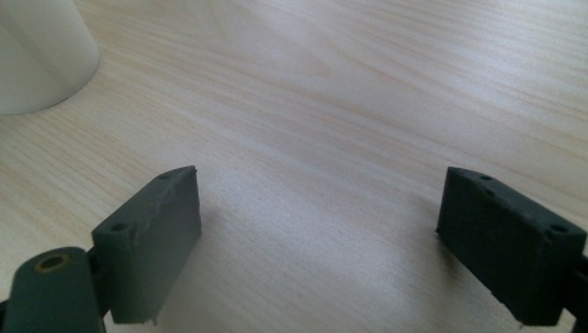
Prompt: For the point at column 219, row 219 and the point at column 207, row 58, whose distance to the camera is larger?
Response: the point at column 207, row 58

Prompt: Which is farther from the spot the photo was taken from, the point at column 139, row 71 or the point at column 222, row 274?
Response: the point at column 139, row 71

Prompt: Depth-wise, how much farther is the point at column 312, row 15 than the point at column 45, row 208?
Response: approximately 5.5 cm

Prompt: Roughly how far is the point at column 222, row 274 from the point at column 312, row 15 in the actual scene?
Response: approximately 13.8 cm

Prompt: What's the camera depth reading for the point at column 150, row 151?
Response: approximately 12.1 cm

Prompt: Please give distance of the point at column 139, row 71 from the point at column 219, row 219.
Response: approximately 8.7 cm

